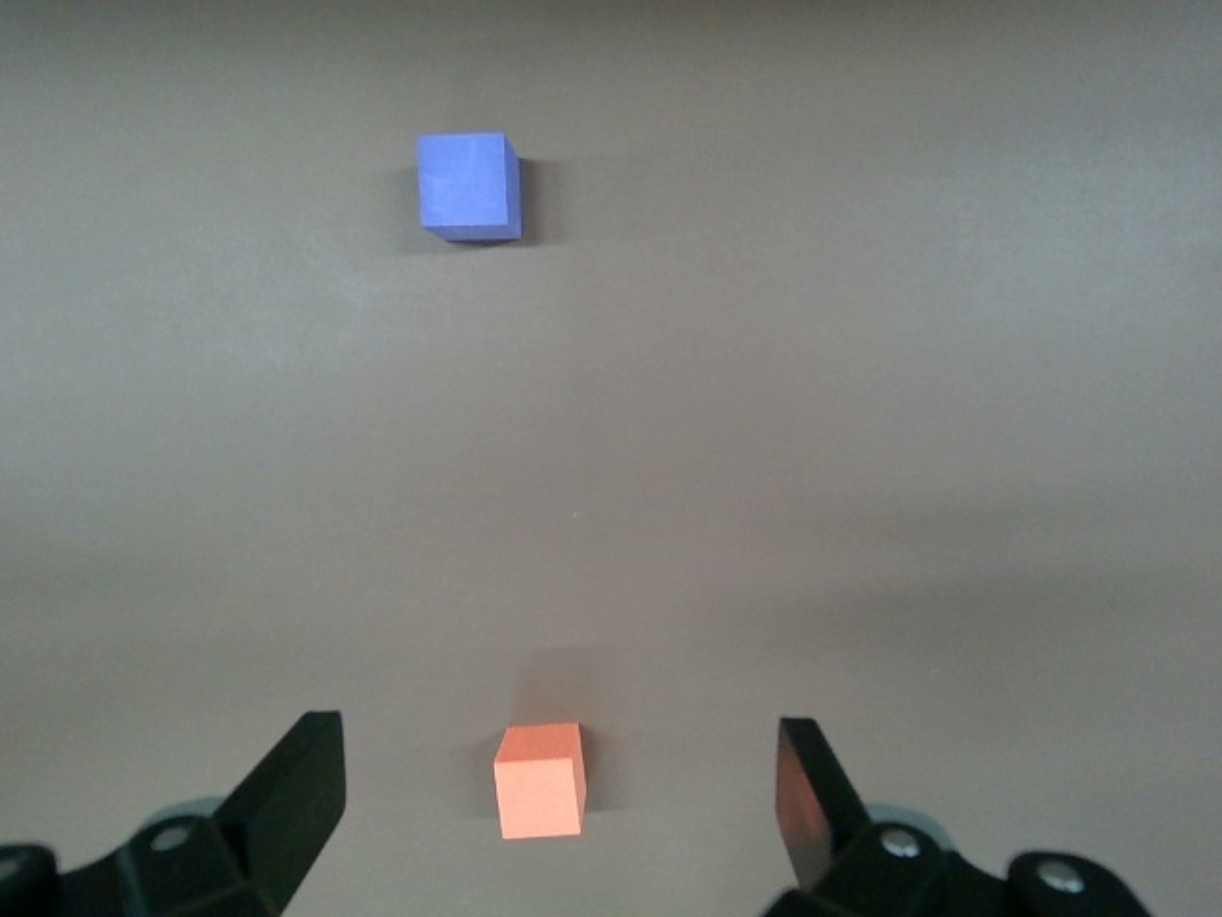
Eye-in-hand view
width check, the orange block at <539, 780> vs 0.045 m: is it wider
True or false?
true

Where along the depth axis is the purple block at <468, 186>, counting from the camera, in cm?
49.4 cm

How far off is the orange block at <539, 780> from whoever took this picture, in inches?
21.7 in

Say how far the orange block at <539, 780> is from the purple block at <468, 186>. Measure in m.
0.429 m

